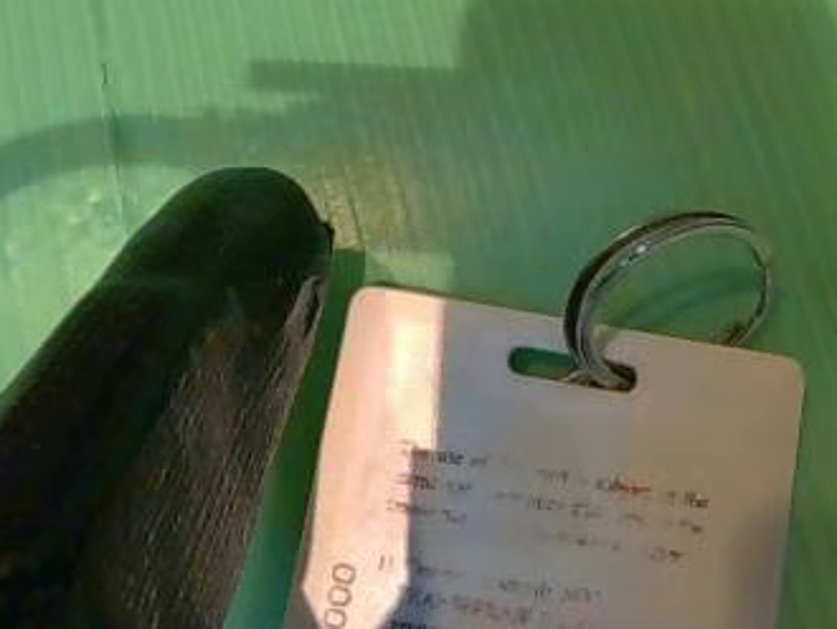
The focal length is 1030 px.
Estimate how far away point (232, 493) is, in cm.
7.8
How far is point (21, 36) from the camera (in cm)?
12.5
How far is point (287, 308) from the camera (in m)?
0.089
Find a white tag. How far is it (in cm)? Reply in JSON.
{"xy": [551, 566], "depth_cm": 9.7}
